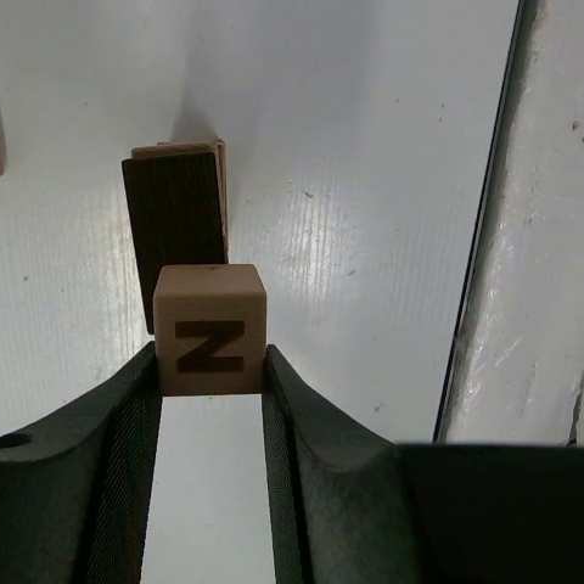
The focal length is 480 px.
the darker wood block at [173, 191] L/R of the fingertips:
left
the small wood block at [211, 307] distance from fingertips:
29 mm
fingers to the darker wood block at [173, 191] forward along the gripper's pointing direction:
40 mm
